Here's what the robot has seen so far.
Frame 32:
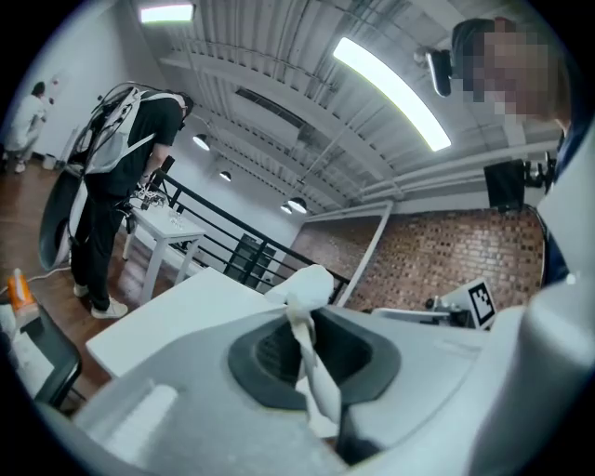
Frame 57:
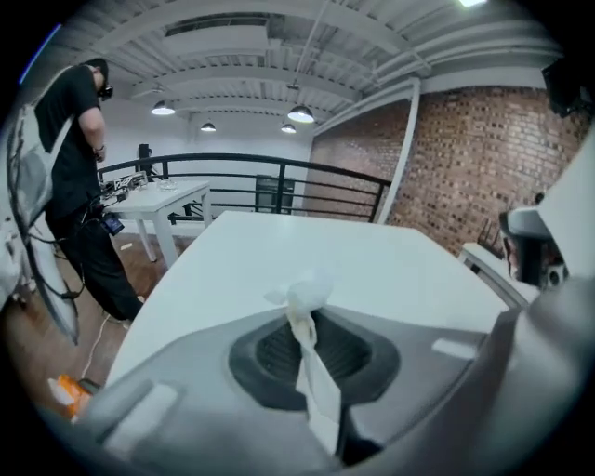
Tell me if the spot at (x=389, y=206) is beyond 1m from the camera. Yes
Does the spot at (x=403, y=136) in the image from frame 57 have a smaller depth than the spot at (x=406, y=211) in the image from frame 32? Yes
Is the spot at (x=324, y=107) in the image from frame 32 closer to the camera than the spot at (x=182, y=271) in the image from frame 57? No
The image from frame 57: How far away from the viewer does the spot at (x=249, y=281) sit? 0.20m
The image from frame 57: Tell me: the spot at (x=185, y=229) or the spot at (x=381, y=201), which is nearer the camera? The spot at (x=185, y=229)
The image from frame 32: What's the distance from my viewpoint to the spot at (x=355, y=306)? 1.87m
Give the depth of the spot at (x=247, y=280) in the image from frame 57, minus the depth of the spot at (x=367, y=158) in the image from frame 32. -1.59m
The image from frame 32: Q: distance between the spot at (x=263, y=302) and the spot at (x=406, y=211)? 2.32m
